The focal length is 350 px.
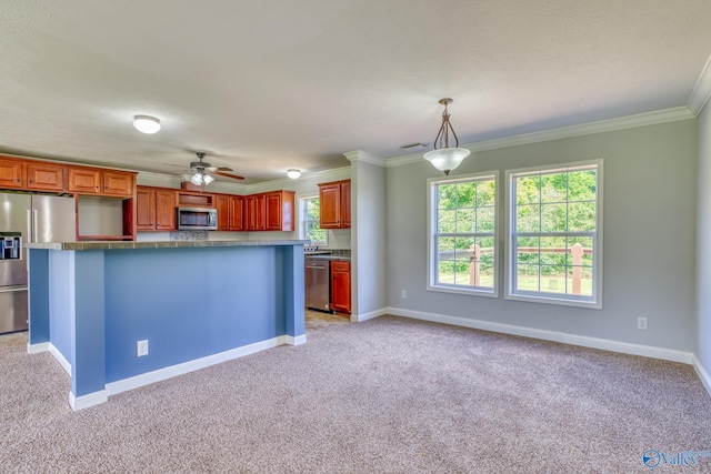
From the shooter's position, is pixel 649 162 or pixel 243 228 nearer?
pixel 649 162

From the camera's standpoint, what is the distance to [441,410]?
2463mm

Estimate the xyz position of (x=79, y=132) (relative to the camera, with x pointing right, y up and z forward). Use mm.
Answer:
(-3120, 1180, 3951)

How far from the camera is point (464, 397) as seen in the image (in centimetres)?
265

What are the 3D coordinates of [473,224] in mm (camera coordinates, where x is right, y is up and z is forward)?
(1605, 166, 4742)

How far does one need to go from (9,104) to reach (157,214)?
3.40m

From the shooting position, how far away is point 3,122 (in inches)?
140

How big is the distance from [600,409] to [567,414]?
29cm

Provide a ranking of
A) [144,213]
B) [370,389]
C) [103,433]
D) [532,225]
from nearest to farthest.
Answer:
[103,433]
[370,389]
[532,225]
[144,213]

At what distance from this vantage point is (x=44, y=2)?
1.76 metres

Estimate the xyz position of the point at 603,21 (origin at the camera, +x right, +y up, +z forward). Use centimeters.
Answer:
(140, 121, 197)

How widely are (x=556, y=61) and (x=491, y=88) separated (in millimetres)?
516

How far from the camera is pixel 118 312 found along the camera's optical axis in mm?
2754

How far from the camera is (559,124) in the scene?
3.78 meters

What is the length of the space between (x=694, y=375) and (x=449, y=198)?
10.1 feet

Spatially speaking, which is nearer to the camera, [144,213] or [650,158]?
[650,158]

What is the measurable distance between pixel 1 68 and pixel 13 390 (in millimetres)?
2448

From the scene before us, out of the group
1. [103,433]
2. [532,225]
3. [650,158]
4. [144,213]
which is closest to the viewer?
[103,433]

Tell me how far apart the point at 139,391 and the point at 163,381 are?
8.1 inches

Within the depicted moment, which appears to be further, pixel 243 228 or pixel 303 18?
pixel 243 228

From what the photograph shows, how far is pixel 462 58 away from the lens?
2379 millimetres

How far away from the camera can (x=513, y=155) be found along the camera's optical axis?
4316 millimetres

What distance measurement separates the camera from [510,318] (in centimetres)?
438
